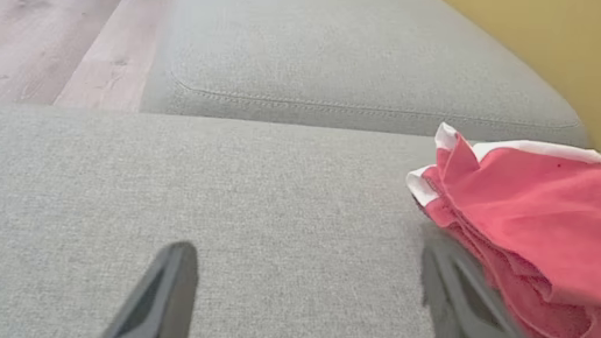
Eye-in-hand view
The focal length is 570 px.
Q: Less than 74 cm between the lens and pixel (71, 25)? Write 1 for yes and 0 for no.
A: 0
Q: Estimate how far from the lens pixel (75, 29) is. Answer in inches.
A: Approximately 68.8 in
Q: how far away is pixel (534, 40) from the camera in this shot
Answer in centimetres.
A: Approximately 93.7 cm
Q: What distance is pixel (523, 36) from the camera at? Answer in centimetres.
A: Approximately 97.6 cm
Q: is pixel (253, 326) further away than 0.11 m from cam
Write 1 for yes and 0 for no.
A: 1
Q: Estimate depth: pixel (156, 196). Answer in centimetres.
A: Approximately 34.6 cm
